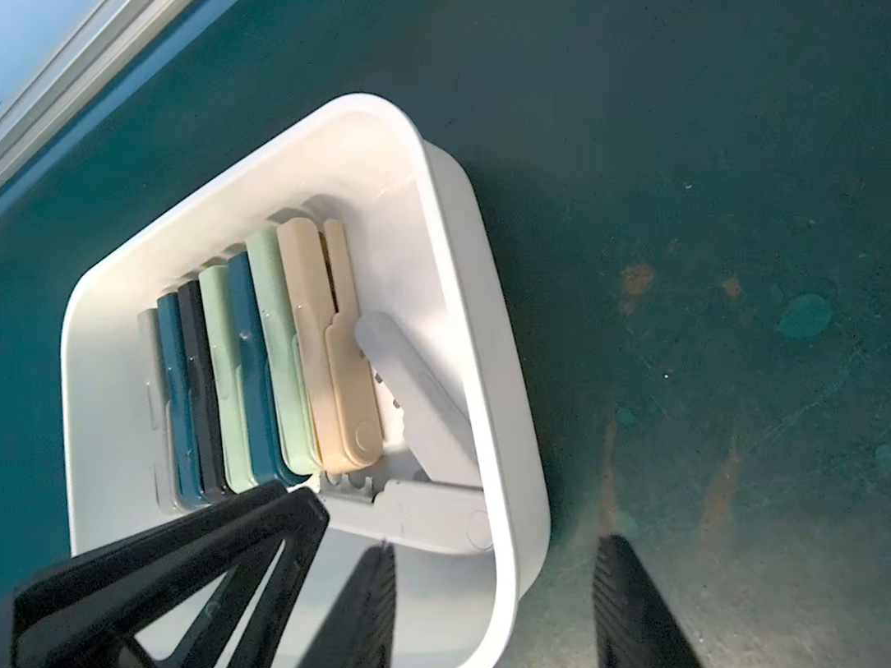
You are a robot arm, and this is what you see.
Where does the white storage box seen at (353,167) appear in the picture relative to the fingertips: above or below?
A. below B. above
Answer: B
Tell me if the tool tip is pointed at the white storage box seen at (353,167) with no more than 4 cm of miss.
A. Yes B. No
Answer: B
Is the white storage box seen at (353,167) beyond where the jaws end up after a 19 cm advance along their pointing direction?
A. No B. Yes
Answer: B
